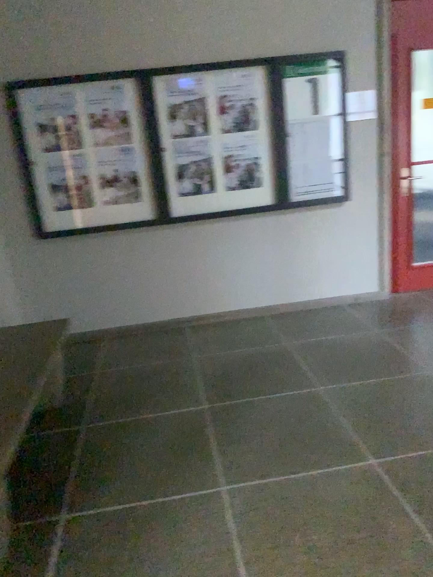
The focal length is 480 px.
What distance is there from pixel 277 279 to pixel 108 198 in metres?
1.54

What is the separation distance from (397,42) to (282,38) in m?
0.96

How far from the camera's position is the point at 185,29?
348cm

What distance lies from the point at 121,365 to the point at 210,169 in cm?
164

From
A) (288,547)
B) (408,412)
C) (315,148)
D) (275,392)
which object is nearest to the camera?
(288,547)

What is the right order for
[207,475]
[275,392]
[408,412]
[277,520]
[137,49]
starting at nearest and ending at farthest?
1. [277,520]
2. [207,475]
3. [408,412]
4. [275,392]
5. [137,49]

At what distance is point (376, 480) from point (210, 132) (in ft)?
8.85

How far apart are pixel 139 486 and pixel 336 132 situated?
3.01 metres

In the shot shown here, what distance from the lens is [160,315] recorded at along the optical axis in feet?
13.1

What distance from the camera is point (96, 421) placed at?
267 cm

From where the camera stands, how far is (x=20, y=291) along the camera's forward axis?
376 cm

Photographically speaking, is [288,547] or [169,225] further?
[169,225]

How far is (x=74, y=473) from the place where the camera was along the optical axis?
7.35 feet

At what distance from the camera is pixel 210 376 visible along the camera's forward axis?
3.07 meters

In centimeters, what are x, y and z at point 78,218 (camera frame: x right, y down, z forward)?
(-105, -49, 370)

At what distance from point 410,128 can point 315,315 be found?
174cm

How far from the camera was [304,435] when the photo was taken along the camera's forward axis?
7.76ft

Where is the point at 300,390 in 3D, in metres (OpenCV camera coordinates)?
(0.49, 0.63, 2.79)

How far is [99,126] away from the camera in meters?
3.55

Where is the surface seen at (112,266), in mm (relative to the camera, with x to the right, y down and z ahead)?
(-823, -130, 3844)

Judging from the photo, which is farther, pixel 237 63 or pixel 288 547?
pixel 237 63

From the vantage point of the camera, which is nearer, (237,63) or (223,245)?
(237,63)

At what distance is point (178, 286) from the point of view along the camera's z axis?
3.97 metres
